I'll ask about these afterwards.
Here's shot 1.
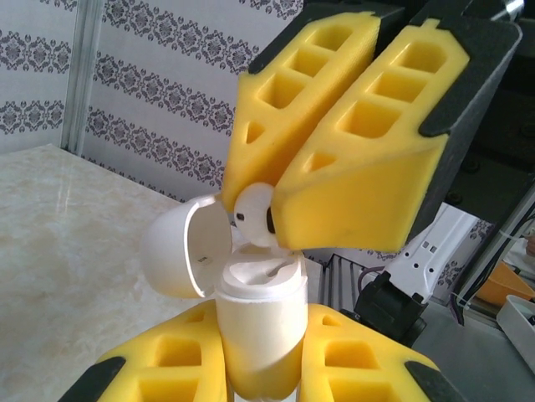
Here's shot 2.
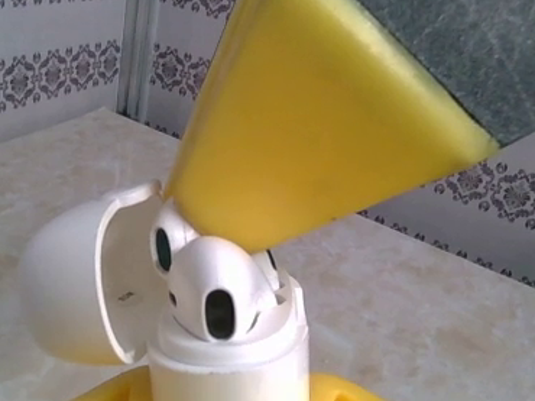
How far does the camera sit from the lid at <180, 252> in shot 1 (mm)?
Approximately 69 mm.

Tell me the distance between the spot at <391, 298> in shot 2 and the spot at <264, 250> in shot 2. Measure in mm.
My estimate is 548 mm.

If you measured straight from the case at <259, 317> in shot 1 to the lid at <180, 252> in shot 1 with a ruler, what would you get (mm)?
The distance is about 21 mm.

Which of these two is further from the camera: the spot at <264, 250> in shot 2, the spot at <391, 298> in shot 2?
Looks like the spot at <391, 298> in shot 2.

